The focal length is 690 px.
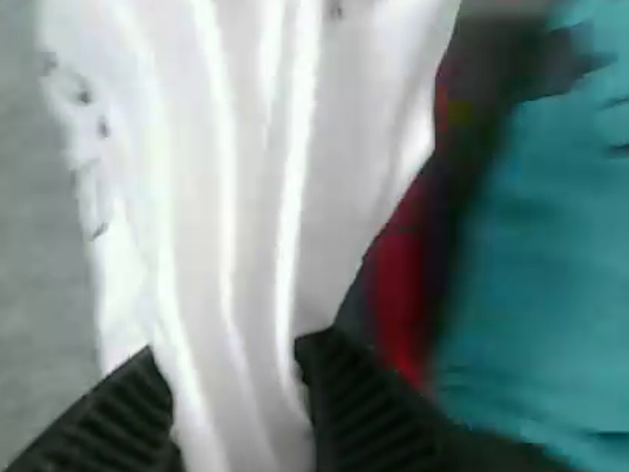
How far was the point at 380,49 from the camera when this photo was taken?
116 millimetres

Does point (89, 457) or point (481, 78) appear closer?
point (89, 457)

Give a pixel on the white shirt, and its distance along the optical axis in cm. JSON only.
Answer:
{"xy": [248, 110], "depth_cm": 10.8}

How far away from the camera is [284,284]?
112 millimetres

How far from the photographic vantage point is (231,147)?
0.354 ft

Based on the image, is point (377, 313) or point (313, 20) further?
point (377, 313)

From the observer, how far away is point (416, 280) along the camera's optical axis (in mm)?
226

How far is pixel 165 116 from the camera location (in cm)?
10.8

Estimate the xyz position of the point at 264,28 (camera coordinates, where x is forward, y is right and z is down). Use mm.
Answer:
(109, -8, -33)

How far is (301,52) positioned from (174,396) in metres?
0.06

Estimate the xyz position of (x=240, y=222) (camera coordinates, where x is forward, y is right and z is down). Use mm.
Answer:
(108, -12, -2)

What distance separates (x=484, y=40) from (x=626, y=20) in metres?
0.05

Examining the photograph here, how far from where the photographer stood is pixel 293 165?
11.0 centimetres

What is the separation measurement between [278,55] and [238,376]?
5.0cm

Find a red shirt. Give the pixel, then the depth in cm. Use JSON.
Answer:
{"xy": [400, 294], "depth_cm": 22.6}

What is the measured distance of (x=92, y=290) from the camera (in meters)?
0.24

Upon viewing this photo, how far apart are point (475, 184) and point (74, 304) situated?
0.14 m

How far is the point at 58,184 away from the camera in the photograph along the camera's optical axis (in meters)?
0.25
